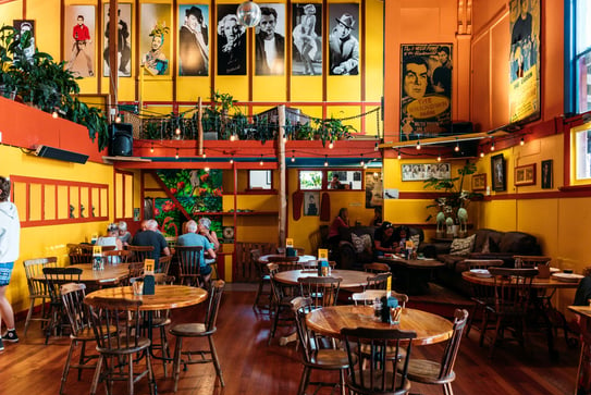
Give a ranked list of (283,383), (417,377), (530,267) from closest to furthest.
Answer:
(417,377) < (283,383) < (530,267)

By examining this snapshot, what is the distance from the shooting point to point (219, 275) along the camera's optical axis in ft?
34.4

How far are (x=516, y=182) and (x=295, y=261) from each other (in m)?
3.93

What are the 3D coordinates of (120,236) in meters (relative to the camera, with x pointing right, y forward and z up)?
(-3.07, 8.57, -0.69)

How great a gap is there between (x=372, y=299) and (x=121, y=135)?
698 cm

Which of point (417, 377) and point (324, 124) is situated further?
point (324, 124)

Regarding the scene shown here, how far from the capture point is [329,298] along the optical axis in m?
4.97

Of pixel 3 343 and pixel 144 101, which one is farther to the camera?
pixel 144 101

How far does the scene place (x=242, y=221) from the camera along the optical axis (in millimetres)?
11454

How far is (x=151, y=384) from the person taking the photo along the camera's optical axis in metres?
4.07

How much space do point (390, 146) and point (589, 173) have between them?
4.10m

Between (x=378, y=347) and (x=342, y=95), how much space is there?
1122cm

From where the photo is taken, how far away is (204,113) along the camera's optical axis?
10330mm

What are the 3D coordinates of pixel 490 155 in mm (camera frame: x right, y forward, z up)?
(3557, 9076, 778)

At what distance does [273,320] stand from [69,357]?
2.75m

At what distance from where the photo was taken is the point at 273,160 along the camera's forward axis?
10.2 meters

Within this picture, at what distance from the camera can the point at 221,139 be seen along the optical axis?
10.1 m

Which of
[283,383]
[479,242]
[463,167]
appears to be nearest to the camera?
[283,383]

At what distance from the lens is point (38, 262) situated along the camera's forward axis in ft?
20.0

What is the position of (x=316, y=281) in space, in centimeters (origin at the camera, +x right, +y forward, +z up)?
(21, 496, -84)

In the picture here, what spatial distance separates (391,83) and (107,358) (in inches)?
315

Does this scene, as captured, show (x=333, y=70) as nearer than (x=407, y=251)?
No

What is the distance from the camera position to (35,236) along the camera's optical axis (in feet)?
23.2
